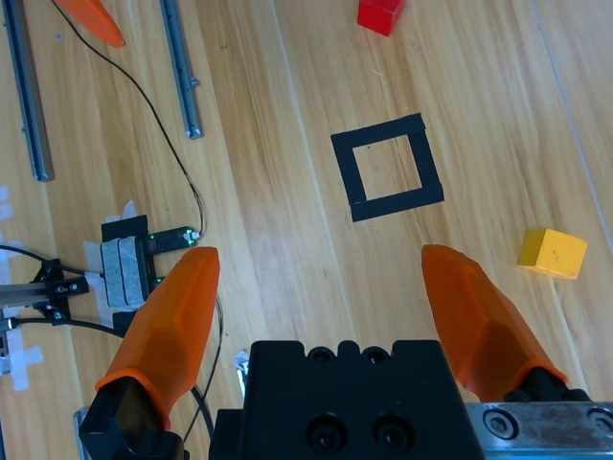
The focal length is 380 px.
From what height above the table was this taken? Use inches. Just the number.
16.3

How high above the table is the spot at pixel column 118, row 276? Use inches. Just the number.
0.8

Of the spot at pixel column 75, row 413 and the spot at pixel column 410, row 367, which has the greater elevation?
spot at pixel column 410, row 367

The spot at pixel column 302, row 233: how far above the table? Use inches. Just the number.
0.0

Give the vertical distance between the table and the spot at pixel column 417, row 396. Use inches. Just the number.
13.3

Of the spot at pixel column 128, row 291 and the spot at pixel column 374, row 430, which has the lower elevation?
spot at pixel column 128, row 291

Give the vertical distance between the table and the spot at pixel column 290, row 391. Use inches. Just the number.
13.4

